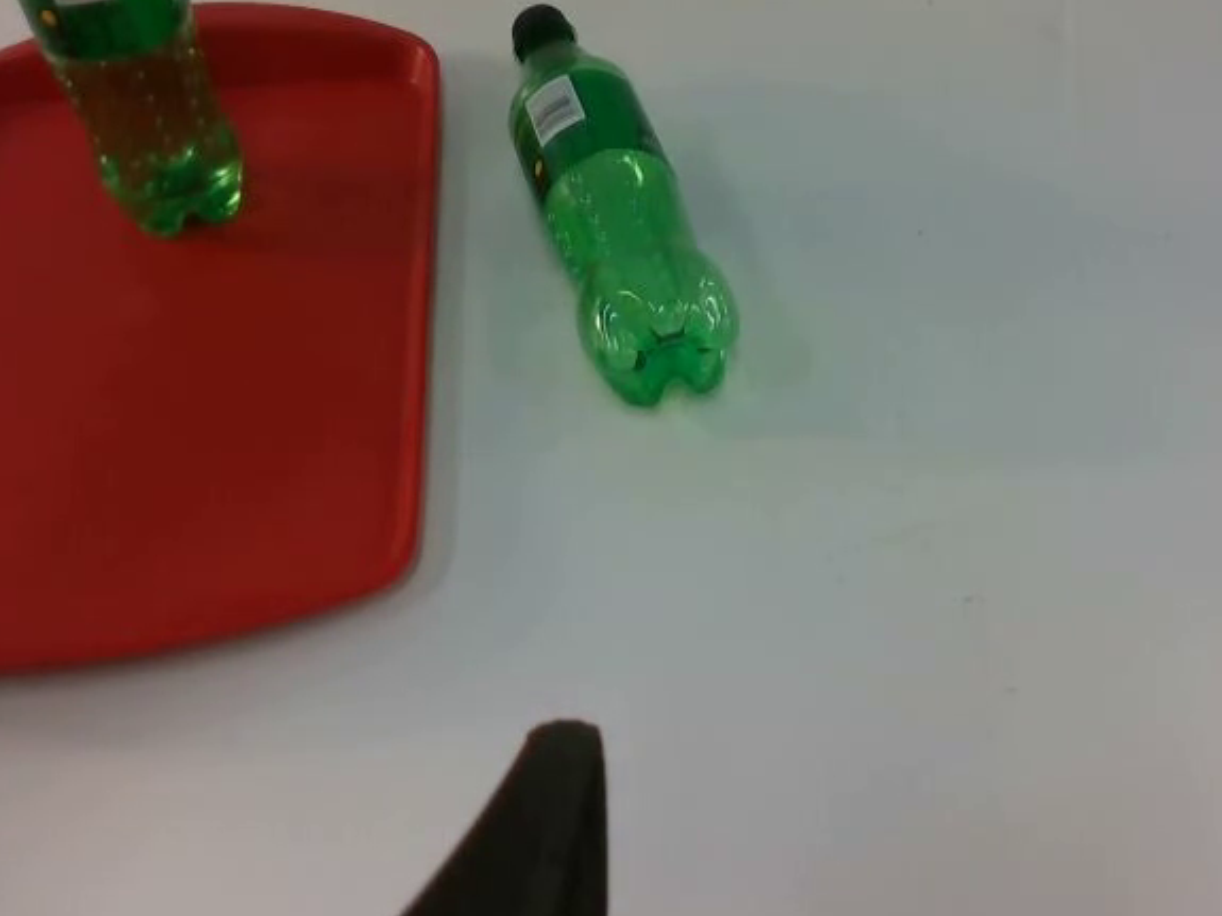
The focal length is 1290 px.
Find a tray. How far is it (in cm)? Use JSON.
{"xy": [207, 396], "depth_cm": 52.8}
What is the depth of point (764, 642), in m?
0.45
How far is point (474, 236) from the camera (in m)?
0.59
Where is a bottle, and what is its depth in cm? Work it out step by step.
Pixel: (655, 302)
Endpoints: (548, 232), (671, 174)
Apparent size = √((671 - 548)² + (232 - 174)²) = 136 px
Actual size ≈ 5.6 cm
Depth = focal length × actual size / apparent size = 1290 × 5.6 / 136 = 53.1 cm
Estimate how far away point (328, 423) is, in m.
0.52
